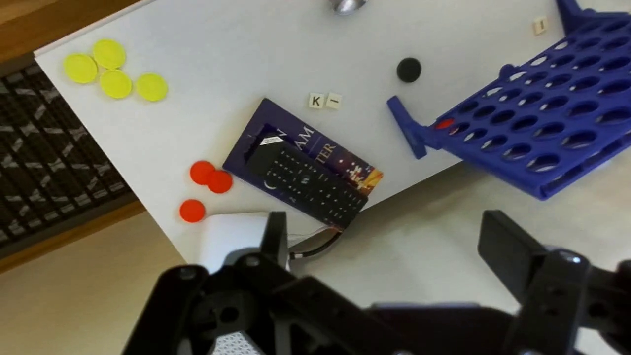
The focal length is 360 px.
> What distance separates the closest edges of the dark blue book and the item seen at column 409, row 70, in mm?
116
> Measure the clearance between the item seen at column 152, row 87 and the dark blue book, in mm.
97
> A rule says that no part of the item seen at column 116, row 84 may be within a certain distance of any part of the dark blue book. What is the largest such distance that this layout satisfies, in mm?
131
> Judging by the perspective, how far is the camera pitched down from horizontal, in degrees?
67
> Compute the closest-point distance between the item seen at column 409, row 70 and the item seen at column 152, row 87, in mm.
288
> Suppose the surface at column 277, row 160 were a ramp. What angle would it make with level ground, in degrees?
6
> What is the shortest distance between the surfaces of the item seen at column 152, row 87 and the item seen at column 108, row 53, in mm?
21
